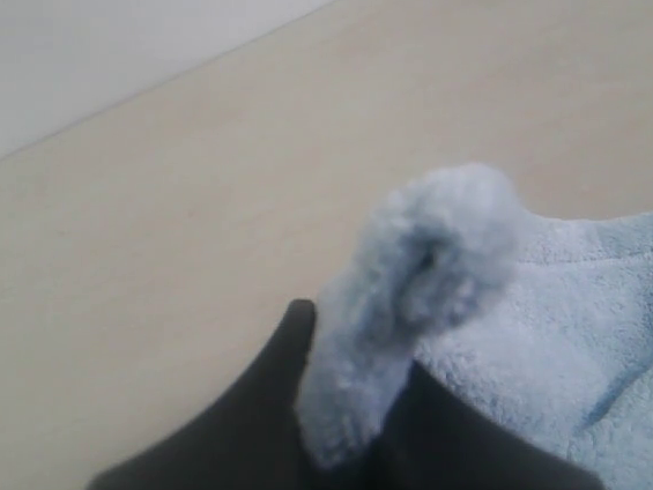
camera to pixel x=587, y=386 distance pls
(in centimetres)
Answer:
25.0 cm.
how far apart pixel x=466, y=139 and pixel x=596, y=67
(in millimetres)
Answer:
97 mm.
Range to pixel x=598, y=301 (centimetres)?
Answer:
26.9 cm.
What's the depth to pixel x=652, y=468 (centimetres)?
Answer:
22.8 cm.
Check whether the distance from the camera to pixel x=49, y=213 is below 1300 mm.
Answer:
Yes.
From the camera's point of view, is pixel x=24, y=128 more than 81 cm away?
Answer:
No.
